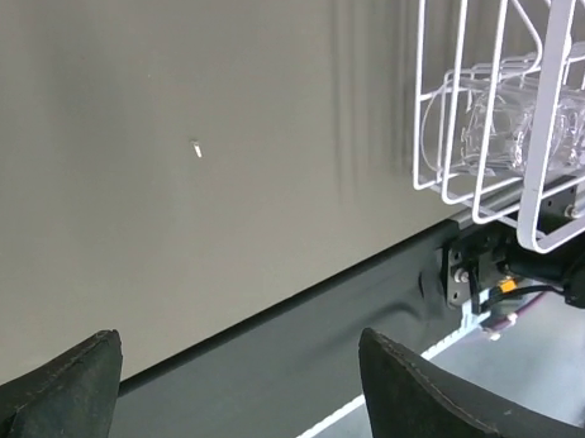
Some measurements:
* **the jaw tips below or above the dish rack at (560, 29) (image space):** below
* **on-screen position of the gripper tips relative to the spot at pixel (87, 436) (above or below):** above
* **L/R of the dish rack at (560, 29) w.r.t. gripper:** right
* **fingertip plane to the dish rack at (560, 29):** 15.1 centimeters
